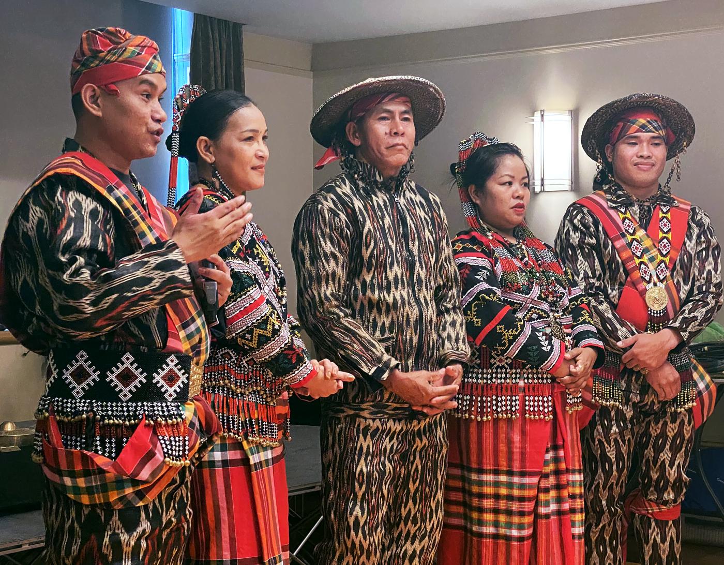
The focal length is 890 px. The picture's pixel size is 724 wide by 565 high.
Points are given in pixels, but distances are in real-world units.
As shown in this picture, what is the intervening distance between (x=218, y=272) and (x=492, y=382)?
4.03 feet

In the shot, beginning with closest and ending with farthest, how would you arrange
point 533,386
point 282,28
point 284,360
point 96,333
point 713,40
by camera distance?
point 96,333, point 284,360, point 533,386, point 713,40, point 282,28

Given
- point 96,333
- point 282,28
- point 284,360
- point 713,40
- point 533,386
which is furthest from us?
point 282,28

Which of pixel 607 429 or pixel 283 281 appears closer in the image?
pixel 283 281

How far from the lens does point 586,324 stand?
2.94m

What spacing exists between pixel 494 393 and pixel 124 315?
4.85 ft

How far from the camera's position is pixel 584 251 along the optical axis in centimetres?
313

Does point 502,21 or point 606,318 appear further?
point 502,21

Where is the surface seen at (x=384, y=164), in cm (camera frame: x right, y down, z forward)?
(7, -35, 265)

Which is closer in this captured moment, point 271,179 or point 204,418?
point 204,418

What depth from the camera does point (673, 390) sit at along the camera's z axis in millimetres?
3033

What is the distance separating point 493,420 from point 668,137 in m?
1.33

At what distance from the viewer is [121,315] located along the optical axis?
163cm

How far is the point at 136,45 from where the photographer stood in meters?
1.82

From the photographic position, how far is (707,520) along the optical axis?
13.8 feet

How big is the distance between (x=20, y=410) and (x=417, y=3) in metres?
3.09

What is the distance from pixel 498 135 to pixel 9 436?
3.48 meters

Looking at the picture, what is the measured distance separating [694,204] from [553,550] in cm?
265

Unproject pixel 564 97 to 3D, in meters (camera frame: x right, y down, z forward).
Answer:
(1.20, -1.10, 5.26)

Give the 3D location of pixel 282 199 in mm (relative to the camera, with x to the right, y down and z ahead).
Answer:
(-535, -556, 5941)

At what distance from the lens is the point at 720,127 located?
4.71 m

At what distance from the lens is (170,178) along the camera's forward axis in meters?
2.27

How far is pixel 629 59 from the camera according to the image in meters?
5.03
